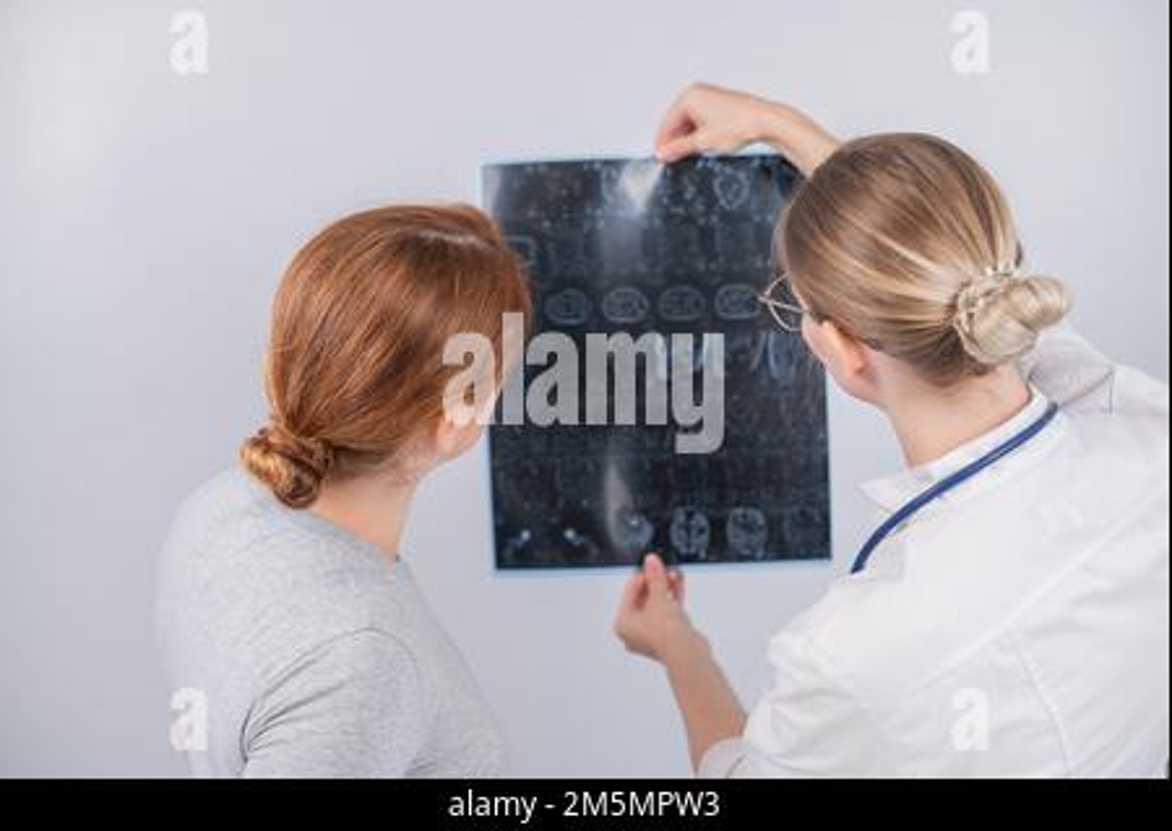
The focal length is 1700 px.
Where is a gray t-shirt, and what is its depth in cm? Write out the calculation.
Pixel: (311, 649)
Endpoints: (170, 537), (498, 774)
Span in the image = √((498 - 170)² + (774 - 537)²) = 405 px
Physical span ≈ 32.1 cm
Depth = focal length × physical span / span in the image = 1700 × 32.1 / 405 = 134.7 cm
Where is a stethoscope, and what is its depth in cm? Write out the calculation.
Pixel: (949, 485)
Endpoints: (852, 566), (1056, 410)
Span in the image = √((1056 - 852)² + (566 - 410)²) = 257 px
Physical span ≈ 20.3 cm
Depth = focal length × physical span / span in the image = 1700 × 20.3 / 257 = 134.3 cm
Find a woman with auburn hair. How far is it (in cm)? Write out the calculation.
Pixel: (342, 514)
Endpoints: (290, 774), (404, 207)
Span in the image = √((404 - 290)² + (774 - 207)²) = 578 px
Physical span ≈ 46.7 cm
Depth = focal length × physical span / span in the image = 1700 × 46.7 / 578 = 137.4 cm
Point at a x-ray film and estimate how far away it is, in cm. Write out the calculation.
Pixel: (655, 298)
Endpoints: (634, 162), (681, 558)
Span in the image = √((681 - 634)² + (558 - 162)²) = 399 px
Physical span ≈ 39.8 cm
Depth = focal length × physical span / span in the image = 1700 × 39.8 / 399 = 169.6 cm
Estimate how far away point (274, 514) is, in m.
1.39
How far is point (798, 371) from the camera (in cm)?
169.6
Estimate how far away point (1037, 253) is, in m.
1.64
